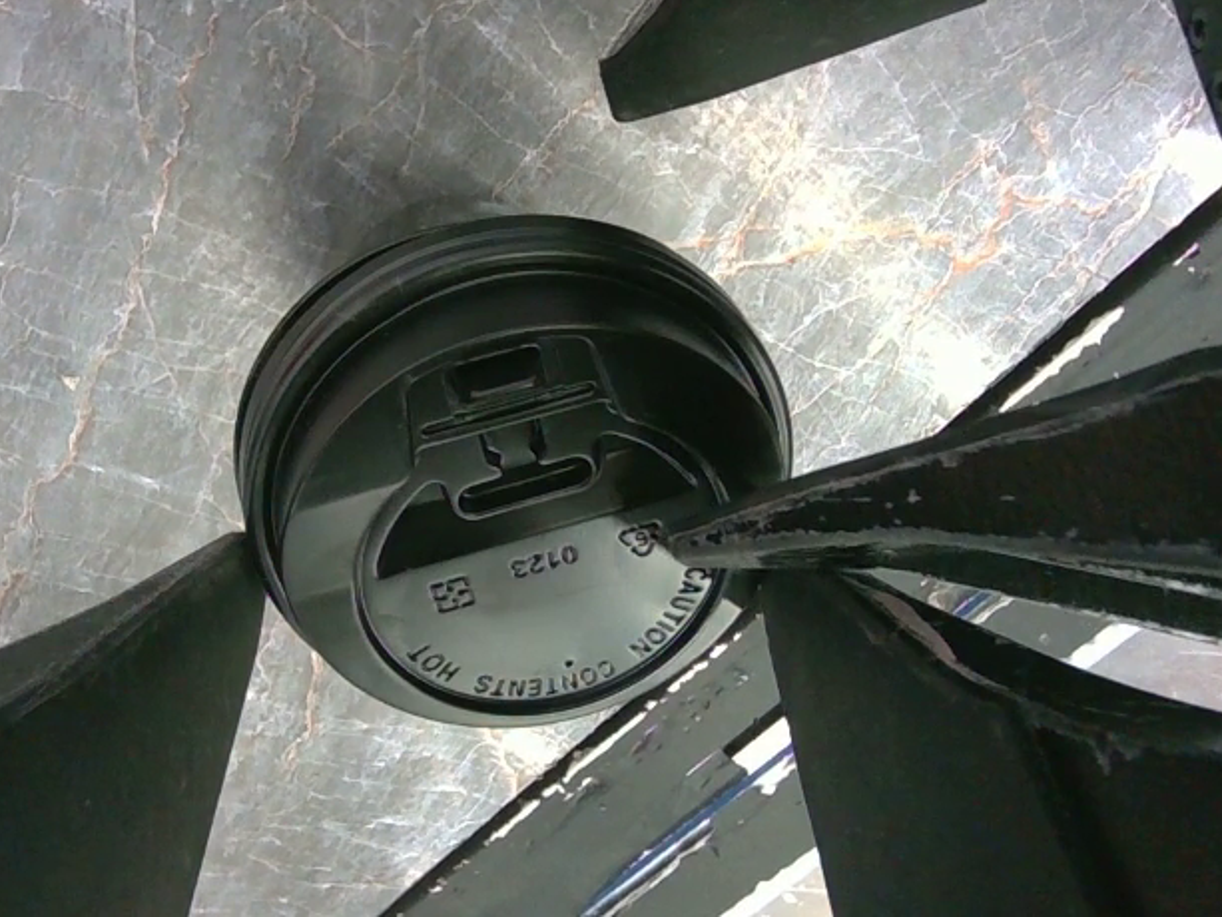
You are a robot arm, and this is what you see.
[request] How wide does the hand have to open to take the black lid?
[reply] 8.2cm, roughly.
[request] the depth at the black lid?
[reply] Around 11.9cm.
